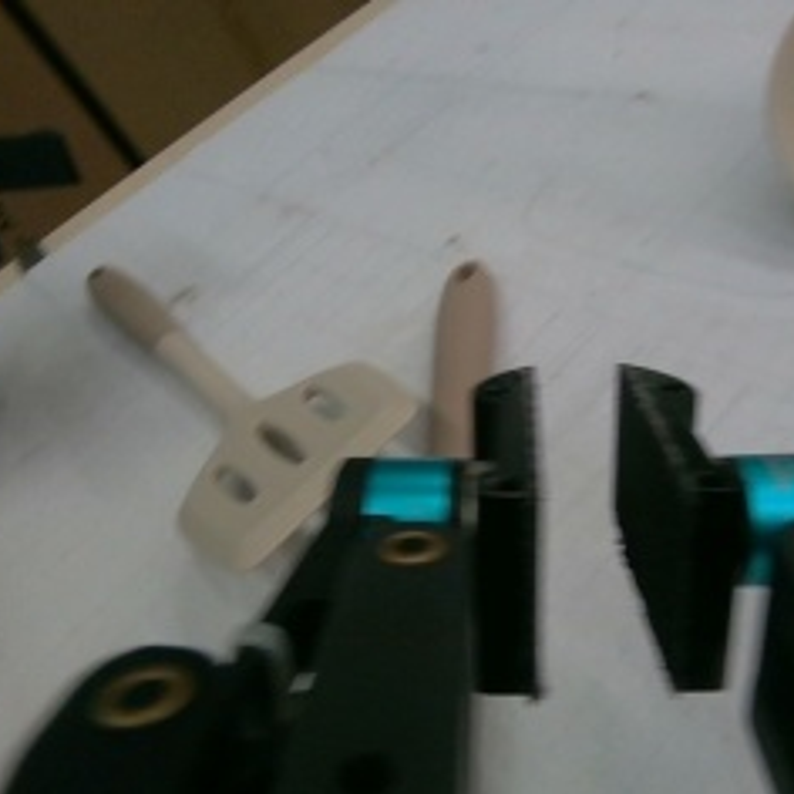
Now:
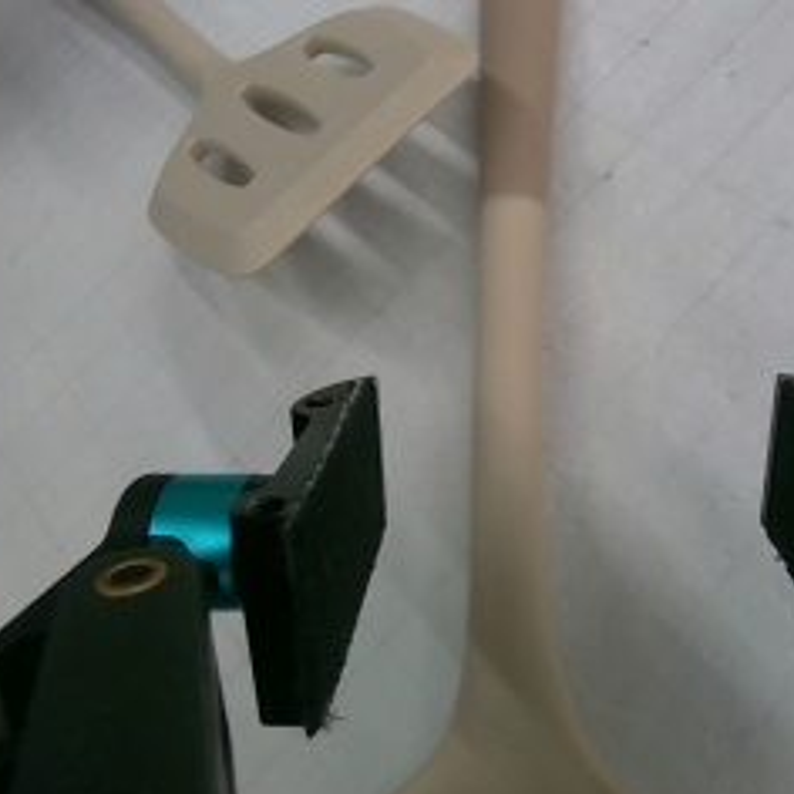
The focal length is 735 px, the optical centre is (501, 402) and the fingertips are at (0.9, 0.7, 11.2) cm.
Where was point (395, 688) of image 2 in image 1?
out of view
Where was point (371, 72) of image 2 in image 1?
[345, 416]
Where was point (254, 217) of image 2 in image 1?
[255, 525]
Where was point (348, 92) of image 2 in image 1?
[327, 431]
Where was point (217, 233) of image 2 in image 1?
[227, 537]
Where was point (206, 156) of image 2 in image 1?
[224, 476]
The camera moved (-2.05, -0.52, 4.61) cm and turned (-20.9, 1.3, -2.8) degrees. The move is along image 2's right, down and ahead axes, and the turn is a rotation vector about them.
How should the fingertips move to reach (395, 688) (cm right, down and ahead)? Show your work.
In image 1: out of view, so can't triangulate
Depth by eye: about 14.0 cm
Right of the camera = (x - centre x) * depth / focal length = (395 - 501) * 14.0 / 735 = -2.0 cm
Down from the camera = (y - centre y) * depth / focal length = (688 - 402) * 14.0 / 735 = 5.4 cm
From the fingertips = (right, down, depth) - fingertips = (-2.0, 5.4, 14.0) - (0.9, 0.7, 11.2) = (-2.9, 4.7, 2.8) cm
Is that point where the fingertips would close? no
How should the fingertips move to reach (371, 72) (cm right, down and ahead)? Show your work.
In image 1: (345, 416)
Lens distortion: small
Without the rotation = (345, 416) rotated by (20.9, -1.3, 2.8) degrees = (323, 128)
Disparity in y = 128 - 72 = 56 px
Pixels from centre = 128 - 402 = -274 px
Depth = (focal length * move down - pixels from centre * move ahead) / disparity = (735 * (-0.52) - (-274) * 4.61) / 56 = (-382.2 - (-1263.14)) / 56 = 880.94 / 56 = 15.7 cm
Right of the camera = (x - centre x) * depth / focal length = (371 - 501) * 15.7 / 735 = -2.8 cm
Down from the camera = (y - centre y) * depth / focal length = (72 - 402) * 15.7 / 735 = -7.0 cm
From the fingertips = (right, down, depth) - fingertips = (-2.8, -7.0, 15.7) - (0.9, 0.7, 11.2) = (-3.7, -7.7, 4.5) cm
Is that point where the fingertips would close? no
